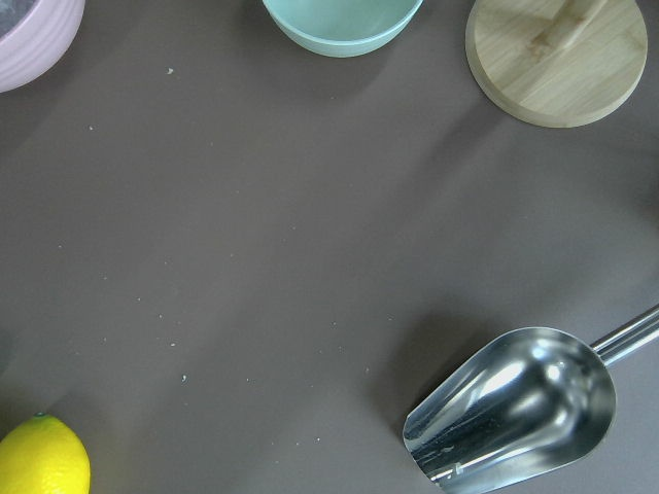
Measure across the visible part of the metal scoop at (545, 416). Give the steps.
Actual span ~ 9.7 cm
Edges: (516, 330), (563, 465)
Span in the image = sqrt((563 - 516)**2 + (465 - 330)**2) = 143 px
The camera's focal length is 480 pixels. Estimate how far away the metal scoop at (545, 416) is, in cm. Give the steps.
Distance = focal length * actual span / span in the image = 480 * 9.7 / 143 = 32.6 cm
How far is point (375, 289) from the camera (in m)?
0.379
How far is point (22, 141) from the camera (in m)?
0.399
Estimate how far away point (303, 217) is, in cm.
38.7
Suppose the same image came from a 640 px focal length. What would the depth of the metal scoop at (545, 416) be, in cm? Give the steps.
Distance = focal length * actual span / span in the image = 640 * 9.7 / 143 = 43.4 cm
